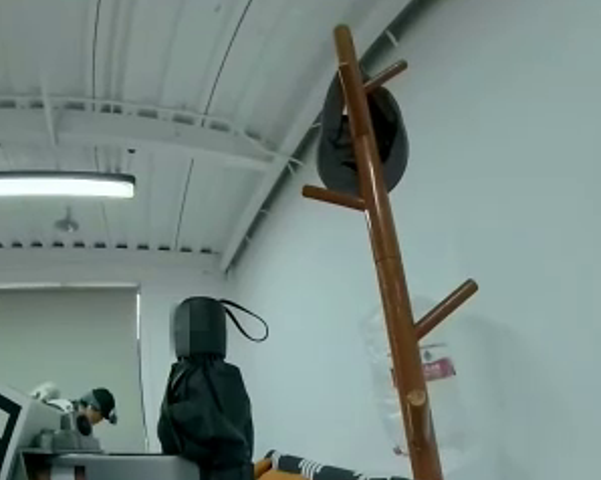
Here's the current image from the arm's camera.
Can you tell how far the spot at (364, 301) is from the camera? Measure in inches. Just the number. 54.3
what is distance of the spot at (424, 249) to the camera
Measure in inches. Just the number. 42.9
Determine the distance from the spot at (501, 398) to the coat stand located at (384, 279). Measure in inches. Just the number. 27.9
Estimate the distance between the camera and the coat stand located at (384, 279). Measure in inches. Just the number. 13.2
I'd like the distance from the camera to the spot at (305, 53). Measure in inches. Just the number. 71.0
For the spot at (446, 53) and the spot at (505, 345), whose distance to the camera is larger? spot at (446, 53)
